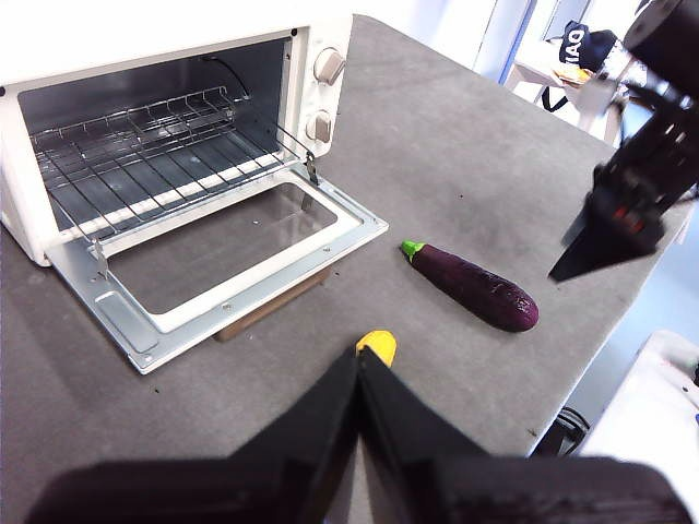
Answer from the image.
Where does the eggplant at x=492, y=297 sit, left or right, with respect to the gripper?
right

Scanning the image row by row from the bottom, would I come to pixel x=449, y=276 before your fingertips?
no

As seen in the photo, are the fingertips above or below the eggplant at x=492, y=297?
below

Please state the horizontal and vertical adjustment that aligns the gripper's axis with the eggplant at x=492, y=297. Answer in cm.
14 right, 14 down

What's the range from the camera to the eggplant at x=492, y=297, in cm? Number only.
52

